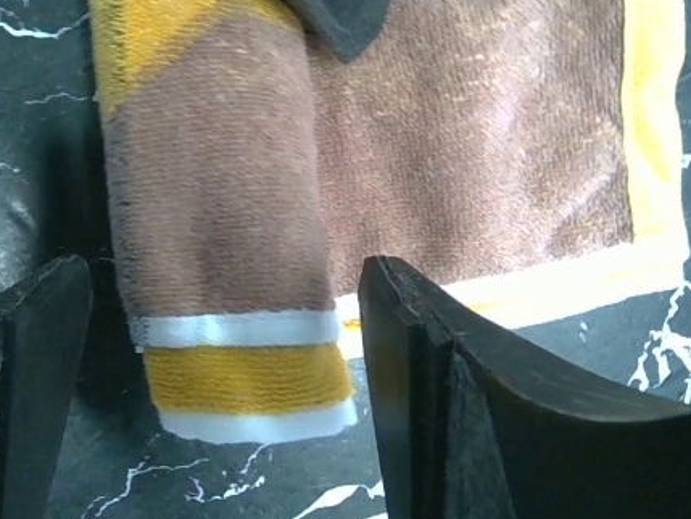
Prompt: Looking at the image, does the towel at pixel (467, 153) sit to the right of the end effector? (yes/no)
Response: yes

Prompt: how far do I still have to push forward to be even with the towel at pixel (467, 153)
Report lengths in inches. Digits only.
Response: 1.5

